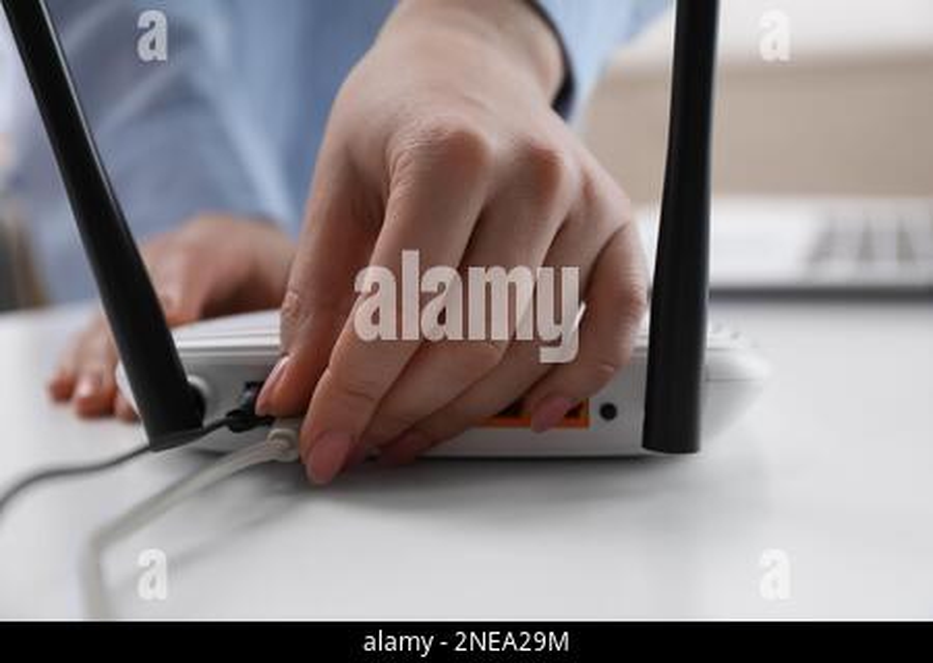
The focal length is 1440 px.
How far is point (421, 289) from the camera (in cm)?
37.9
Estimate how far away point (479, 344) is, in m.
0.386
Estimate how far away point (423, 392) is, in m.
0.392
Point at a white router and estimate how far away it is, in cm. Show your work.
Location: (498, 436)
Opposite edges: (119, 373), (747, 405)
Span in pixels = sqrt((747 - 119)^2 + (405 - 373)^2) = 629 px
Real span ≈ 18.0 cm
Depth = focal length * real span / span in pixels = 1440 * 18.0 / 629 = 41.2 cm
